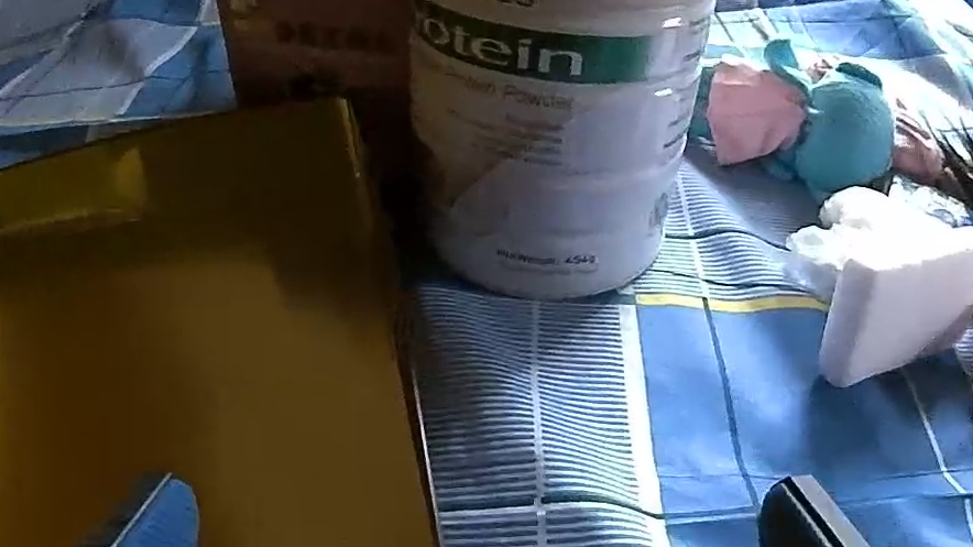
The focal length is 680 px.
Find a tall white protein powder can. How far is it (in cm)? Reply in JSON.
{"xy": [560, 81], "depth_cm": 22.2}
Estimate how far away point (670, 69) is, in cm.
22.9
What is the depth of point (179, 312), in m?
0.28
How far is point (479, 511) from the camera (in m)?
0.21
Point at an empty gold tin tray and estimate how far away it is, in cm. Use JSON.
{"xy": [65, 390], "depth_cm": 25.4}
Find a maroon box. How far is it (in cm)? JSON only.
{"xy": [318, 37], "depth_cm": 29.6}
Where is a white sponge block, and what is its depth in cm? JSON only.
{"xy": [902, 296], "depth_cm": 23.1}
